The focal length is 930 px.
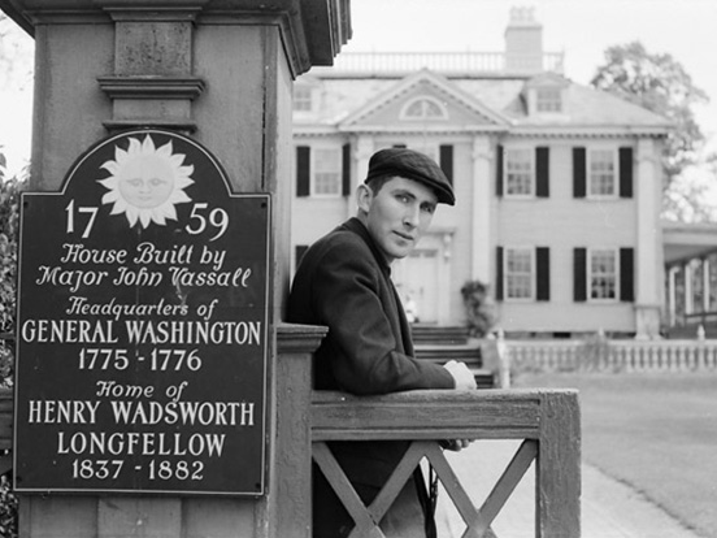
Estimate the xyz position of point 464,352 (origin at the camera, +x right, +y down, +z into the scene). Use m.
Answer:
(2.76, 2.19, 24.38)

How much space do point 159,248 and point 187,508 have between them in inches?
28.8

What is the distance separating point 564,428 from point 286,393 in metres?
0.79

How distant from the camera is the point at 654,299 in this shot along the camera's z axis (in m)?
28.2

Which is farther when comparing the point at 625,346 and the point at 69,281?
the point at 625,346

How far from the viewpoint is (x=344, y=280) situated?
266 centimetres

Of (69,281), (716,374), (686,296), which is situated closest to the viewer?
(69,281)

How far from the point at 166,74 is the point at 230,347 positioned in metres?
0.79

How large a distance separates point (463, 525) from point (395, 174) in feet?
17.0

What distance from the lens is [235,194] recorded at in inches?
103

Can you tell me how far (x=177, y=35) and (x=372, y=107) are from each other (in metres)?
26.0

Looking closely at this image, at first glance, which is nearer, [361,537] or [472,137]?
[361,537]

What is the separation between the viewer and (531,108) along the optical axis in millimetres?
29431

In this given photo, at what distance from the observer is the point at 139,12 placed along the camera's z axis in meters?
2.65

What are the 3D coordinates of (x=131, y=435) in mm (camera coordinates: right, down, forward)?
(-623, 459, 2573)

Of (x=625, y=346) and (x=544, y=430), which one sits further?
(x=625, y=346)

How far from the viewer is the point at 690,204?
4415cm

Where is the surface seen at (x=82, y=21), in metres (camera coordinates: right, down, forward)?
(-0.79, -0.71, 2.68)

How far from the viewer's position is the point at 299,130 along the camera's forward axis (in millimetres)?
28539

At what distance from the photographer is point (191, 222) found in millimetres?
2609

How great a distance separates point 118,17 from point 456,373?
1.41 m

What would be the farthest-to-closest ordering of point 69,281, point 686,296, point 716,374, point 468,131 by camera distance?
point 686,296
point 468,131
point 716,374
point 69,281

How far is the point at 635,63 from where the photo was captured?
43.4 m
